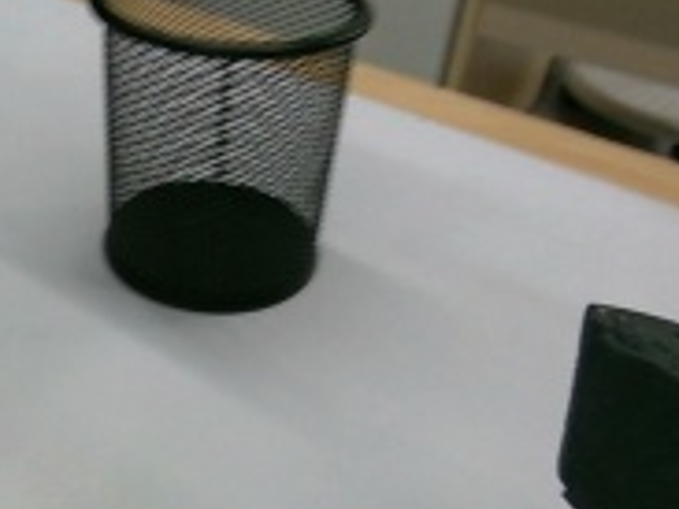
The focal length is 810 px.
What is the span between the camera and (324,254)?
32.3 centimetres

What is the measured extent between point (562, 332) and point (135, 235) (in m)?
0.15

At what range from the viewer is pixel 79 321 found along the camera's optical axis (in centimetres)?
26.5

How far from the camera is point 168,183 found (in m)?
0.25

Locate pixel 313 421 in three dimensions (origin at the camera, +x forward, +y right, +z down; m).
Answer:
(0.246, -0.009, 0.051)

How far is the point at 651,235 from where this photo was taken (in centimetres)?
37.3

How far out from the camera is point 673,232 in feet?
1.24

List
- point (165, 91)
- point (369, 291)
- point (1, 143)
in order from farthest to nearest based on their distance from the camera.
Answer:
point (1, 143) → point (369, 291) → point (165, 91)

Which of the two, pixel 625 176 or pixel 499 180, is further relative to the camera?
pixel 625 176

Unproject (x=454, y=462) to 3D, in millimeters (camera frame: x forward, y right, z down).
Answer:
(242, 32, 61)

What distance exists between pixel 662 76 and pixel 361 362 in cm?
128.4

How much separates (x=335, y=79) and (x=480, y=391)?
0.358 feet

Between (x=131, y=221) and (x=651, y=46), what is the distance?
1298 mm

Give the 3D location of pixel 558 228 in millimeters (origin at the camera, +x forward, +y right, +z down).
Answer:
(366, 89, -10)

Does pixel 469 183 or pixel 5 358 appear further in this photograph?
pixel 469 183

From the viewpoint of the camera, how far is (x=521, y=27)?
1492 mm

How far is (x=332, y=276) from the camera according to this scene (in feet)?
1.02

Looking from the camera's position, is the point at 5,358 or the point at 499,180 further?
the point at 499,180

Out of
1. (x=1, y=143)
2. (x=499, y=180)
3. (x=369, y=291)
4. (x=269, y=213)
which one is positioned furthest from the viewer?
(x=499, y=180)

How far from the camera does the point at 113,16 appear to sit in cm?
23.4

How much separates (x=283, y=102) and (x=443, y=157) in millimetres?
176

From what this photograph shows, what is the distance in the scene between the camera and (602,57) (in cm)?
145.2
